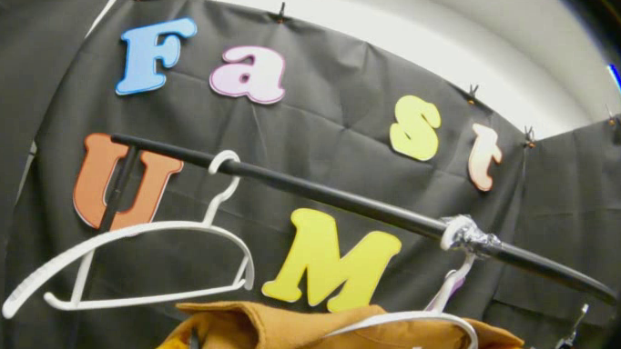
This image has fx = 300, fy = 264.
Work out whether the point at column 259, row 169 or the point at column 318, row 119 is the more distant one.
The point at column 318, row 119.

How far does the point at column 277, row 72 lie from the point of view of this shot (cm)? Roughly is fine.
About 75 cm.

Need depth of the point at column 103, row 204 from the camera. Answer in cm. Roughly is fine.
About 57 cm.

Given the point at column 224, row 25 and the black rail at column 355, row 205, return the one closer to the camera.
The black rail at column 355, row 205.

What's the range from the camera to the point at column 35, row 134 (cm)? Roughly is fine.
About 52 cm.

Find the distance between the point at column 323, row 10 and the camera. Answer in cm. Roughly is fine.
About 87 cm.

